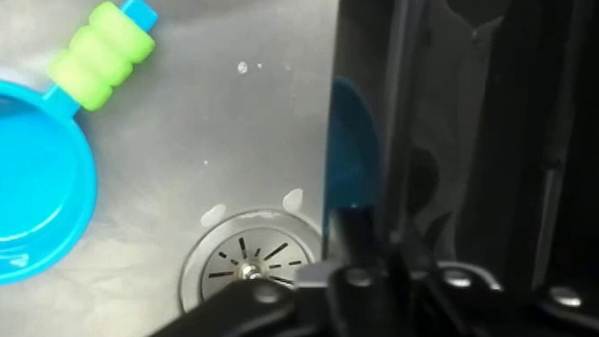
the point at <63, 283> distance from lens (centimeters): 42.1
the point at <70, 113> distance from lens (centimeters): 35.0
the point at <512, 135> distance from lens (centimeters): 24.9
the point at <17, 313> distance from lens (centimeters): 41.7
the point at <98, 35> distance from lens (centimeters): 33.7
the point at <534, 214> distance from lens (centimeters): 25.2
